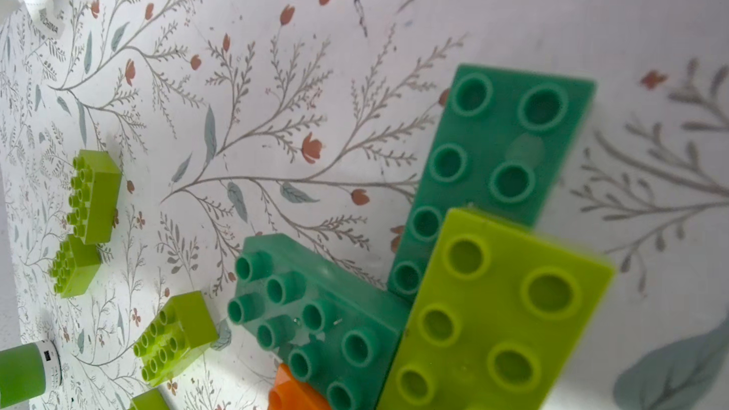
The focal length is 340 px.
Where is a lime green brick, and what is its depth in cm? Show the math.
Location: (95, 184)
Opposite edges: (86, 243), (99, 151)
Size in the image = √((99 - 86)² + (243 - 151)²) = 93 px
Physical size ≈ 7.0 cm
Distance = focal length × physical size / size in the image = 340 × 7.0 / 93 = 25.6 cm
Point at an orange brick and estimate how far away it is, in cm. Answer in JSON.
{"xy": [295, 405], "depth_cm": 10.9}
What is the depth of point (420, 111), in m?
0.12
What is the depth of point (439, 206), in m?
0.09
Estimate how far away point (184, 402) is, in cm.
23.8
